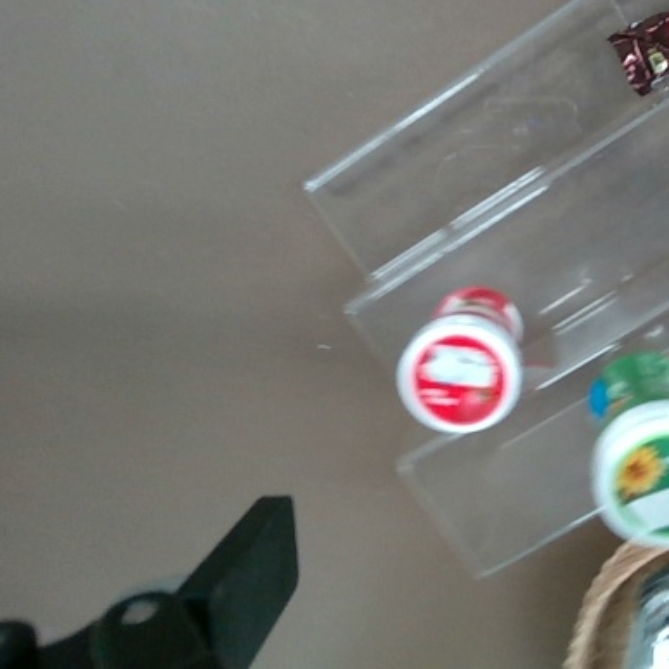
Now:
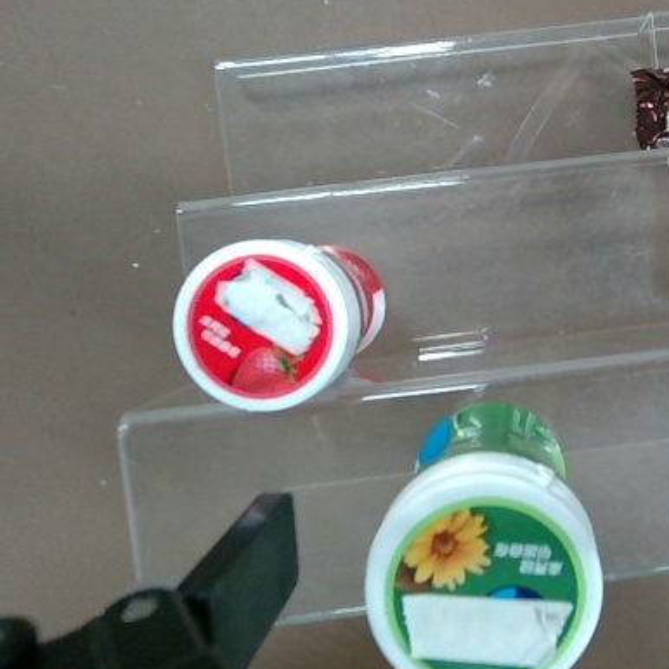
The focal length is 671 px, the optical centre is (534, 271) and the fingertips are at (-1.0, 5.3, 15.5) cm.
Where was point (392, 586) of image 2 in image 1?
[618, 502]
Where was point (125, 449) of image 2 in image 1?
[415, 479]
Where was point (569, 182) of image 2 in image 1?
[603, 164]
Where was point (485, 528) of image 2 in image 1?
[655, 452]
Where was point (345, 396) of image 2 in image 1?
[526, 391]
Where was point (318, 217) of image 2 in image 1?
[441, 274]
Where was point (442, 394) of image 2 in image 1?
[588, 362]
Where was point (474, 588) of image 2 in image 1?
[663, 484]
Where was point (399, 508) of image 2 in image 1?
[599, 459]
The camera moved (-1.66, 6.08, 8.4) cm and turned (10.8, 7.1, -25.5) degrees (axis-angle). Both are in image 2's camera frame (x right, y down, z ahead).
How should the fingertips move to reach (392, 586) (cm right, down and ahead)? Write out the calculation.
Match in image 1: (618, 502)
Lens distortion: small
Without the rotation = (618, 502) rotated by (-10.8, -7.1, 25.5) degrees = (394, 648)
Parallax in y = 648 - 586 = 62 px
Pixels from centre = 648 - 271 = 377 px
Depth = (focal length × move down - pixels from centre × move ahead) / parallax = (671 × 6.08 - 377 × 8.4) / 62 = (4079.68 - 3166.8) / 62 = 912.88 / 62 = 14.7 cm
Right of the camera = (x - centre x) × depth / focal length = (392 - 534) × 14.7 / 671 = -3.1 cm
Down from the camera = (y - centre y) × depth / focal length = (586 - 271) × 14.7 / 671 = 6.9 cm
Offset = (right, down, depth) - fingertips = (-3.1, 6.9, 14.7) - (-1.0, 5.3, 15.5) = (-2.1, 1.6, -0.8) cm
Between the fingers? maybe
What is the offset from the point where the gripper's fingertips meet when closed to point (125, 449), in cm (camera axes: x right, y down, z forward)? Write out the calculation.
Match in image 1: (415, 479)
Lens distortion: small
Without the rotation = (415, 479) rotated by (-10.8, -7.1, 25.5) degrees = (199, 533)
Parallax in y = 533 - 449 = 84 px
Pixels from centre = 533 - 271 = 262 px
Depth = (focal length × move down - pixels from centre × move ahead) / parallax = (671 × 6.08 - 262 × 8.4) / 84 = (4079.68 - 2200.8) / 84 = 1878.88 / 84 = 22.4 cm
Right of the camera ≈ -13.8 cm
Down from the camera ≈ 6.0 cm
Offset = (right, down, depth) - fingertips = (-13.8, 6.0, 22.4) - (-1.0, 5.3, 15.5) = (-12.8, 0.7, 6.9) cm
Between the fingers? no
